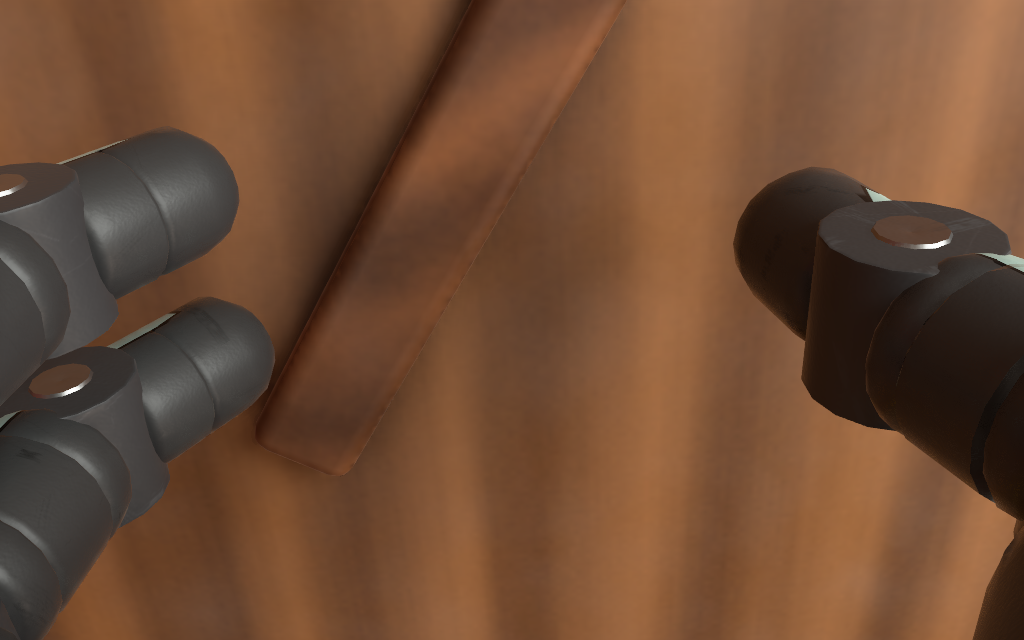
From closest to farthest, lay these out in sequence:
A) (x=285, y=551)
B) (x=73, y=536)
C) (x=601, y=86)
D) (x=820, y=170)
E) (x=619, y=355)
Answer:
(x=73, y=536) → (x=820, y=170) → (x=601, y=86) → (x=619, y=355) → (x=285, y=551)

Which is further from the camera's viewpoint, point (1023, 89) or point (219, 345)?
point (1023, 89)

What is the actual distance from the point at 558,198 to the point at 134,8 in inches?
3.51

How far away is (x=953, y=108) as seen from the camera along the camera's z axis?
18.3 cm

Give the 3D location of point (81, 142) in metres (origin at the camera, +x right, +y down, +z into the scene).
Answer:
(-0.086, -0.036, 0.183)

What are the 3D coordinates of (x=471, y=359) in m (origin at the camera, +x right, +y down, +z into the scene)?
(-0.009, 0.009, 0.210)

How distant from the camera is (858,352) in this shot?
0.122m

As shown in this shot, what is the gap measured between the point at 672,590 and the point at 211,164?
16.9 cm

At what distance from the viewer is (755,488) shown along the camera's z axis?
0.230 meters

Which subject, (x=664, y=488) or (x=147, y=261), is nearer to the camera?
(x=147, y=261)

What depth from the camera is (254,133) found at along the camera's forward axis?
18.3cm

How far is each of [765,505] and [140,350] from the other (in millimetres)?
158

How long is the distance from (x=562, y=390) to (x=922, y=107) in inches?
3.82

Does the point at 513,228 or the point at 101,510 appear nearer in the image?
the point at 101,510

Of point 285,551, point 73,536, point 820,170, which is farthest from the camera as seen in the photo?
point 285,551

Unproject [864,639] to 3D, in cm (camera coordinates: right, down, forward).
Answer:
(9.9, 9.0, 25.7)

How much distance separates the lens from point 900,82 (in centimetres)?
18.1

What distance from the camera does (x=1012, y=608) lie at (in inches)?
2.84

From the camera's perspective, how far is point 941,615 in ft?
0.829

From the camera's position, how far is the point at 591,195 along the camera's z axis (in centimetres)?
19.1

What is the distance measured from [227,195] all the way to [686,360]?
0.113 metres

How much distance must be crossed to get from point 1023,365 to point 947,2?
0.103m

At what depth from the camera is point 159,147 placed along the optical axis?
0.445 ft
